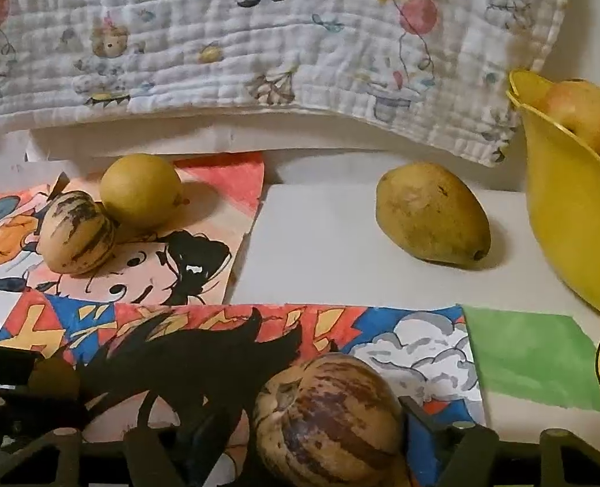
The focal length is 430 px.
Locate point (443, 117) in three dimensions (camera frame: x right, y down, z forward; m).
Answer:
(0.094, -0.087, 0.269)

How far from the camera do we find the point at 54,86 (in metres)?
0.28

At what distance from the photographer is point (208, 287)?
0.24 m

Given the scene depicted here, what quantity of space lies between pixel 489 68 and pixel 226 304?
21.9 centimetres

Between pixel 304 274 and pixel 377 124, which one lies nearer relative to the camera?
pixel 304 274

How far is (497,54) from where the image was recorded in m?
0.24

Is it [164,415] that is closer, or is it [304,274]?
[164,415]

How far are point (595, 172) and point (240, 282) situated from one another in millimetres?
192

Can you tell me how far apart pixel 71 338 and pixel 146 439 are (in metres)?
0.16

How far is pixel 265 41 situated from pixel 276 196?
0.385 feet

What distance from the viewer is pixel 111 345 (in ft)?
0.68

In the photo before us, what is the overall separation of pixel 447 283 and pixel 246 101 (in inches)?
7.05

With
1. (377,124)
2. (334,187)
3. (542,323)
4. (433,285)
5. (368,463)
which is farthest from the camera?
(334,187)

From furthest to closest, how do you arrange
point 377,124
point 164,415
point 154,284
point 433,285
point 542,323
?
point 377,124 → point 154,284 → point 433,285 → point 542,323 → point 164,415

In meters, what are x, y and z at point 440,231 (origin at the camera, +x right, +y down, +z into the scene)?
(0.075, -0.008, 0.223)

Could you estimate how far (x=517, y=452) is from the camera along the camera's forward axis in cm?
7.5

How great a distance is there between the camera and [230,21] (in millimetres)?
261

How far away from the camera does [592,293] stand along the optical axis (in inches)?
7.33

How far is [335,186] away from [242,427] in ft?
0.70

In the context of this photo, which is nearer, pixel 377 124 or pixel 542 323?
pixel 542 323

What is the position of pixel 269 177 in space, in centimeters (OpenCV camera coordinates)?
(-2.5, -5.4, 34.8)

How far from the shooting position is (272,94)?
28.2 cm

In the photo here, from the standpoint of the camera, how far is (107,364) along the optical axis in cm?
19.4
